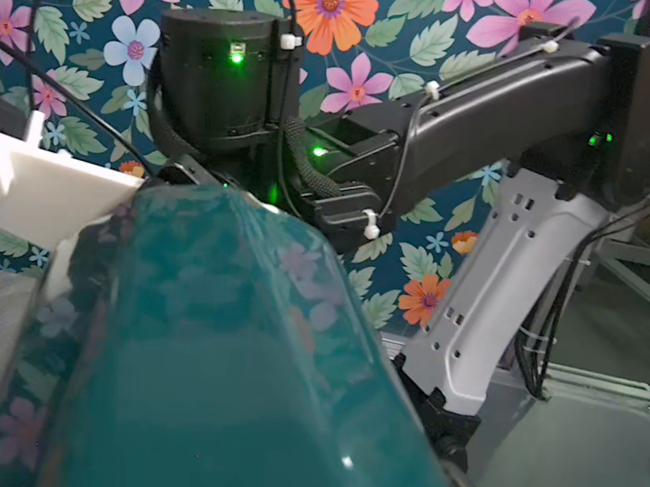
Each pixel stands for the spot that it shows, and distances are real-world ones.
**Question:** distance the spot at pixel [619, 156] and the spot at pixel [528, 8]
**Answer:** 37.3 centimeters.

**Question:** Say how far the spot at pixel [181, 64] is from the spot at pixel [350, 100].
**Answer:** 48.9 centimeters.

**Question:** Would you say the spot at pixel [28, 143] or the spot at pixel [181, 64] is farther from the camera?
**Answer:** The spot at pixel [181, 64].

**Question:** What is the distance between the spot at pixel [632, 117] and the spot at pixel [435, 235], measured point to point?
**Answer:** 42.7 centimeters.

